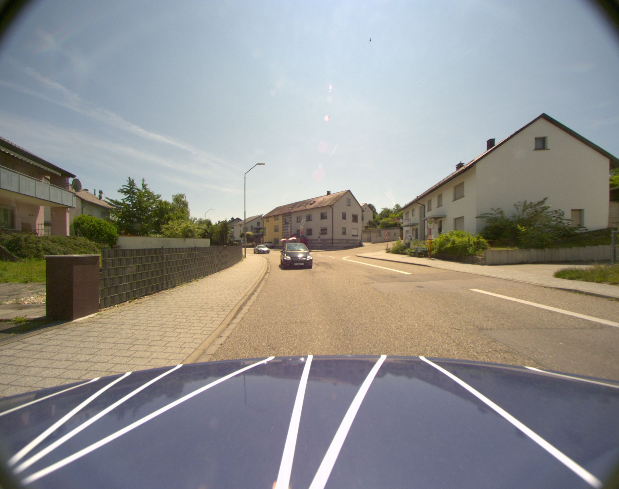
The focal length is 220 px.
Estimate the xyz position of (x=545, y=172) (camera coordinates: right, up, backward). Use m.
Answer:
(16.11, 5.08, -14.92)

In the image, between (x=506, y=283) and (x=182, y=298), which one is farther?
(x=506, y=283)

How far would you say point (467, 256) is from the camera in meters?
12.5

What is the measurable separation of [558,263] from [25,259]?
28624 millimetres

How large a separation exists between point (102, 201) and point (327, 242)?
38074mm

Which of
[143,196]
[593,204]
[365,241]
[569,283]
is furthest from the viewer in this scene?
[365,241]

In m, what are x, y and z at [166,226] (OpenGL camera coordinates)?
(-17.80, 2.52, -26.79)

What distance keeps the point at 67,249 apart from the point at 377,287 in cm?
1851

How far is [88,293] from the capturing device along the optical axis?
4.14 metres

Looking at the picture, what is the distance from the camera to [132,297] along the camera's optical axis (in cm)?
596

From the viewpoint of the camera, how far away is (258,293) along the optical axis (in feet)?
24.7

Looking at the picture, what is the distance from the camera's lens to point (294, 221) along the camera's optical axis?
151ft

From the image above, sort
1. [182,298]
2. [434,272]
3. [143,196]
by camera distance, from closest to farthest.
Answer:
[182,298]
[434,272]
[143,196]

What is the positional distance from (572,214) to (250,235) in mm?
59120

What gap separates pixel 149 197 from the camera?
37.8 m

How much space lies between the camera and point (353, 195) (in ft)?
135

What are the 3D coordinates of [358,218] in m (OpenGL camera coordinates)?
(9.42, 5.52, -42.81)

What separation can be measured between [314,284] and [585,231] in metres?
19.7

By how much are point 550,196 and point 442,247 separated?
8204mm

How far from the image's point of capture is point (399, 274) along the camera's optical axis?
34.5 ft

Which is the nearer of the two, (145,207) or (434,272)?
(434,272)

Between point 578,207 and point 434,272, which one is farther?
point 578,207

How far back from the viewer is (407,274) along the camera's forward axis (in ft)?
34.8
